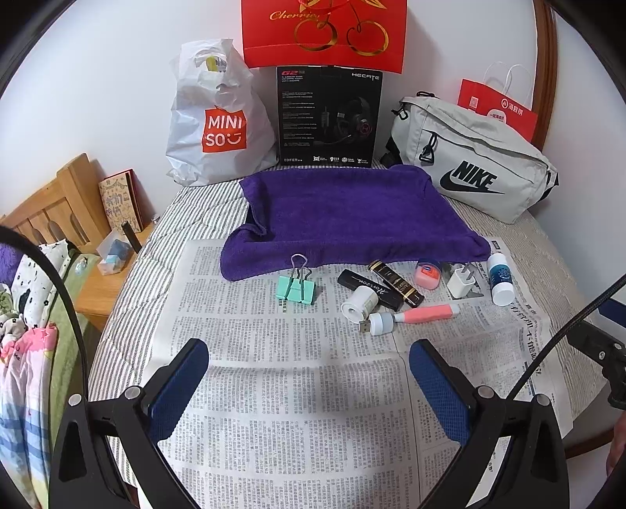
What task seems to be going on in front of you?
Small items seem to be set out for picking up or sorting, possibly onto the cloth.
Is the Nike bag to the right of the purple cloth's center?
Yes, it is.
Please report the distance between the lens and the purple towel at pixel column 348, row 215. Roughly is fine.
37 cm
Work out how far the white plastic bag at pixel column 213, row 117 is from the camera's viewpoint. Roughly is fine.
35 cm
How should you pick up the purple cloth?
Pinch a fold or edge and lift gently.
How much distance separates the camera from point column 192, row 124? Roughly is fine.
36 cm
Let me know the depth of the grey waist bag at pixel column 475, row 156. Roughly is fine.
35 cm
